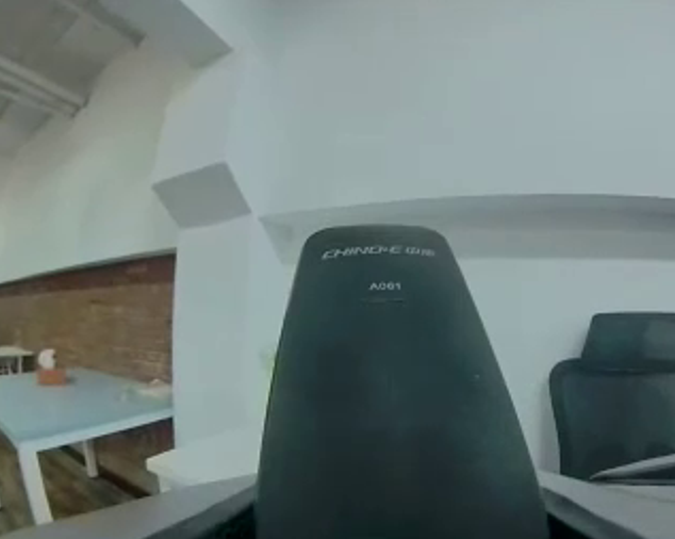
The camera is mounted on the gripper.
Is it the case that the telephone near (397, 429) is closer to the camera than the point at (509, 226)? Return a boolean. True
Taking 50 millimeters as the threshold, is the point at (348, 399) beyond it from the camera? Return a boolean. True
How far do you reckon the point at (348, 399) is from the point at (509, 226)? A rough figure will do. 105 centimeters
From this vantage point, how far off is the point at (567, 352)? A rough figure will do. 81 centimeters
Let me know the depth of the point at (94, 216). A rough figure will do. 178 centimeters
